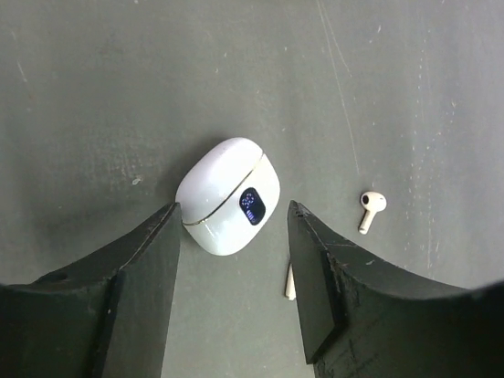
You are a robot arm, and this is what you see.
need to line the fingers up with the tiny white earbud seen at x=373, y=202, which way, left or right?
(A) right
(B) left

A

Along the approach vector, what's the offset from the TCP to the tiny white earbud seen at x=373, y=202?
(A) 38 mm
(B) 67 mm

B

